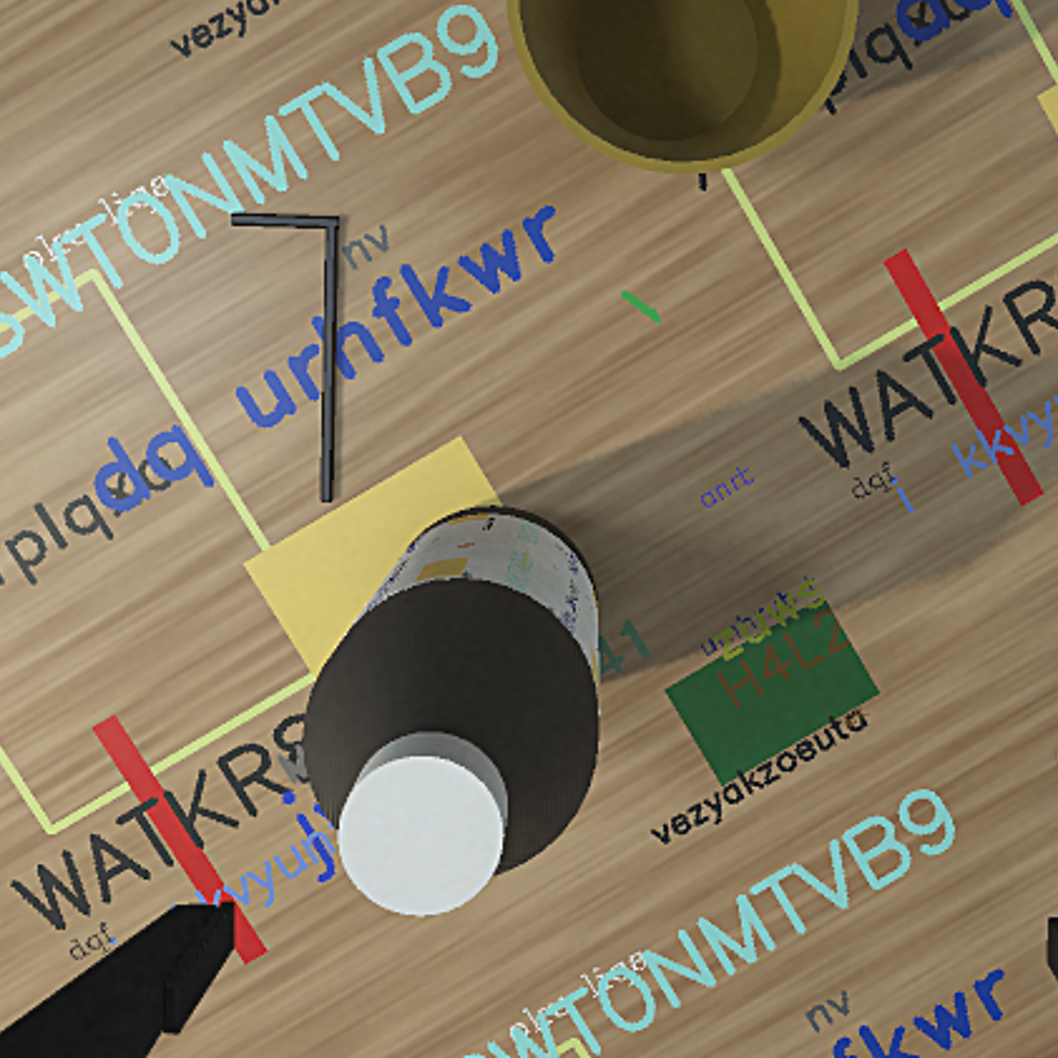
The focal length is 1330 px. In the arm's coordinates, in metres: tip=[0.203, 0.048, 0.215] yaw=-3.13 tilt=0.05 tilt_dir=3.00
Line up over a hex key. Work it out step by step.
Hex key: pixel (330, 322)
Going straight down, the gripper lands at: (613, 529)
Error right in the image: about -0.086 m
Error up in the image: about 0.062 m
Image right, in the arm's axes = (cos(yaw), sin(yaw)) = (cos(-3.13), sin(-3.13)) = (-1.000, -0.012)
Image up, in the arm's axes = (-sin(yaw), cos(yaw)) = (0.012, -1.000)
Move = error right * image right + error up * image up = -0.086 * (-1.000, -0.012) + 0.062 * (0.012, -1.000) = (0.087, -0.061) m
New position = tip + move = (0.203, 0.048) + (0.087, -0.061) = (0.290, -0.013) m
Distance to move = sqrt(0.087^2 + (-0.061)^2) = 0.106 m
Already lined up (within 0.02 m)? 0.106 >= 0.02, so no
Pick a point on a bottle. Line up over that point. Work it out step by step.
Bottle: pixel (458, 709)
Going straight down, the gripper lands at: (613, 529)
Error right in the image: about -0.033 m
Error up in the image: about -0.010 m
Image right, in the arm's axes = (cos(yaw), sin(yaw)) = (cos(-3.13), sin(-3.13)) = (-1.000, -0.012)
Image up, in the arm's axes = (-sin(yaw), cos(yaw)) = (0.012, -1.000)
Move = error right * image right + error up * image up = -0.033 * (-1.000, -0.012) + (-0.010) * (0.012, -1.000) = (0.033, 0.010) m
New position = tip + move = (0.203, 0.048) + (0.033, 0.010) = (0.236, 0.058) m
Distance to move = sqrt(0.033^2 + 0.010^2) = 0.034 m
Already lined up (within 0.02 m)? 0.034 >= 0.02, so no
